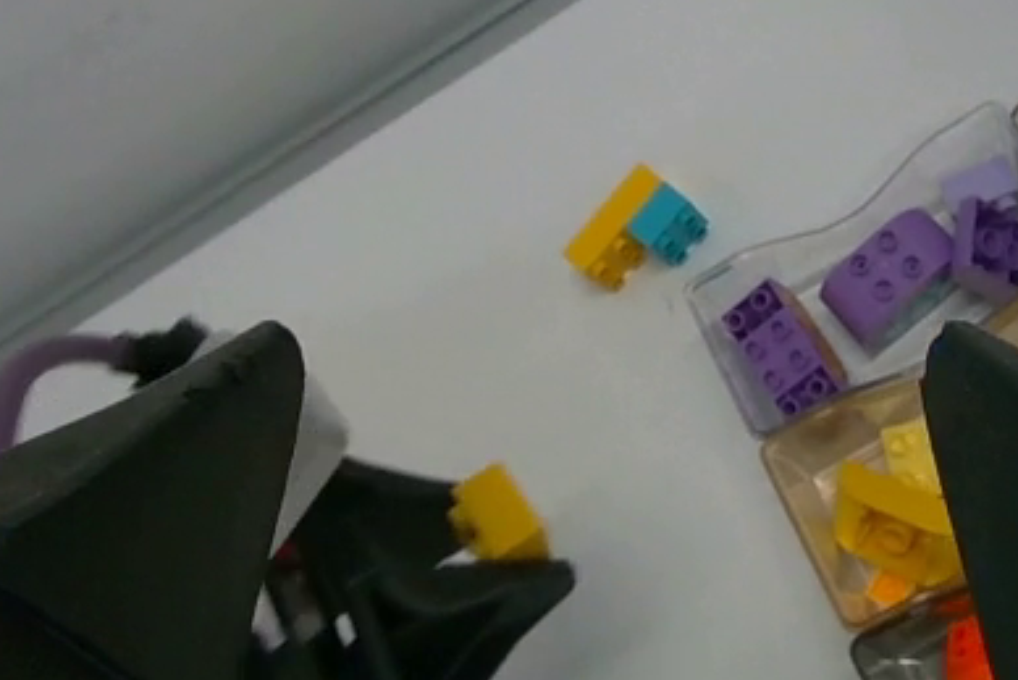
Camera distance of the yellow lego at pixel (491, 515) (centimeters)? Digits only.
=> 34.8
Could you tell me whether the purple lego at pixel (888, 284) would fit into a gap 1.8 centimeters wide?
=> No.
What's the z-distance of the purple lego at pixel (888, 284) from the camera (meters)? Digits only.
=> 0.448
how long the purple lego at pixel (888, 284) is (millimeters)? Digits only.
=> 59
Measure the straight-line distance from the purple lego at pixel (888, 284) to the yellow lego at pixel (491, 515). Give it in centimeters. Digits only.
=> 20.0
